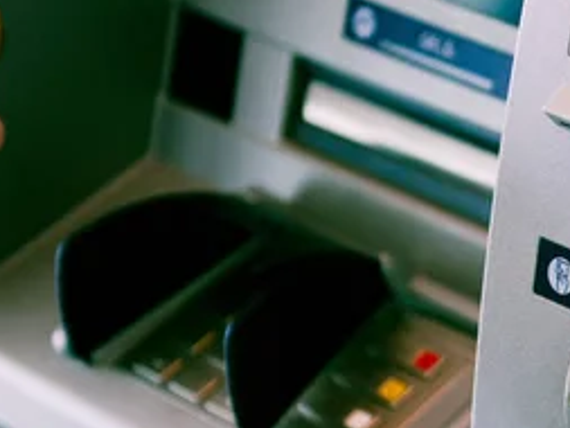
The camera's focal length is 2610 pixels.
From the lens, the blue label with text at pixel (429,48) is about 135 centimeters away.
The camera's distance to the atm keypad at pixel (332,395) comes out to 134 centimeters.
